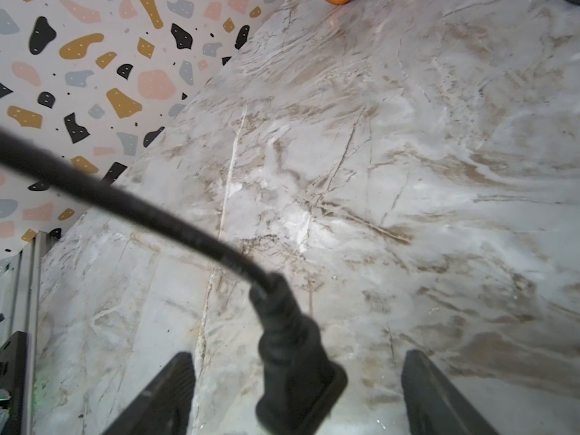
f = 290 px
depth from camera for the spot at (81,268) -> I'd estimate 39.1 centimetres.
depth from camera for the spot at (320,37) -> I'd estimate 37.4 centimetres.
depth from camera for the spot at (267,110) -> I'd estimate 35.1 centimetres.
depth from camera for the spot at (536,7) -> I'd estimate 22.4 centimetres.
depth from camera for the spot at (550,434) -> I'd estimate 12.3 centimetres.
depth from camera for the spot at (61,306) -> I'd estimate 37.2 centimetres.
